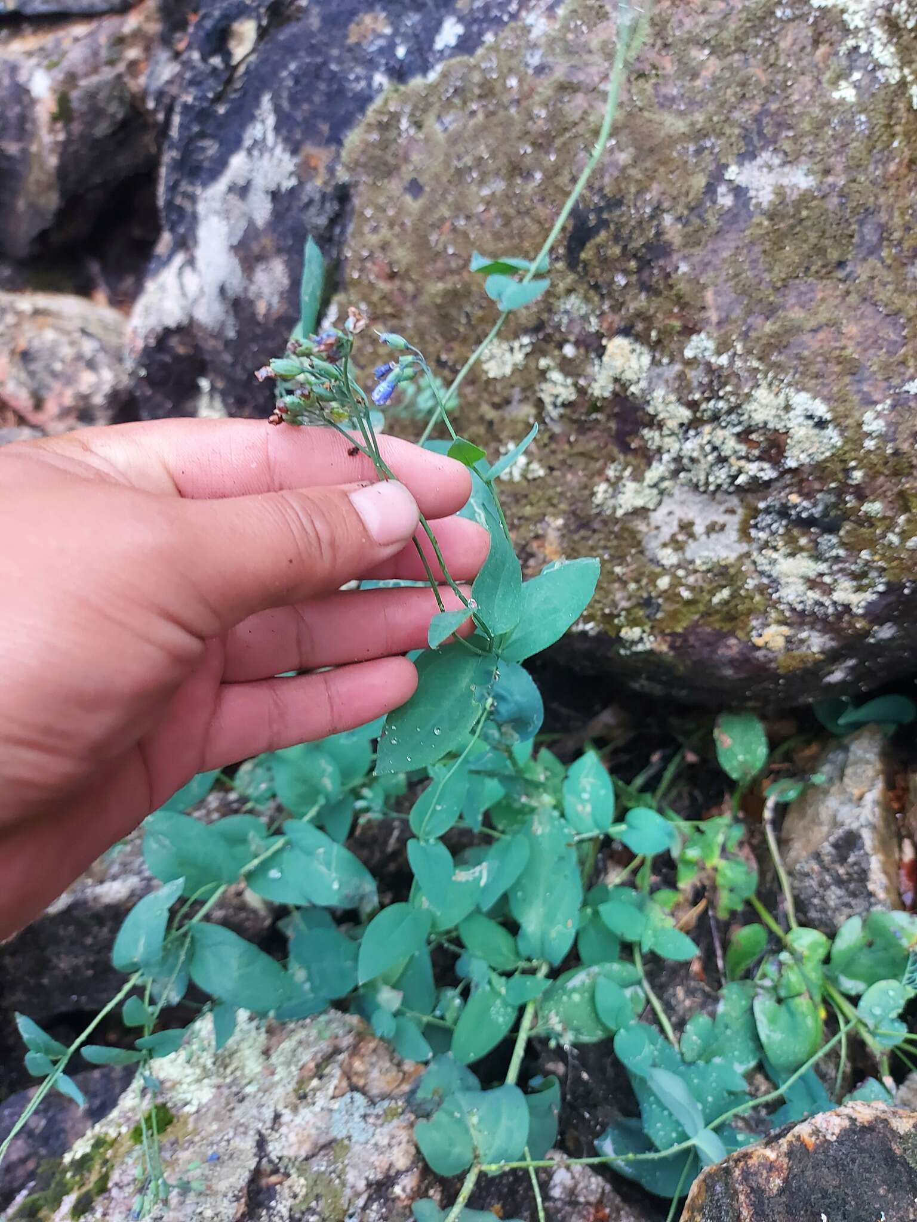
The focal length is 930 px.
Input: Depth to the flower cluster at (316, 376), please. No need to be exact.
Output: Approximately 8 inches.
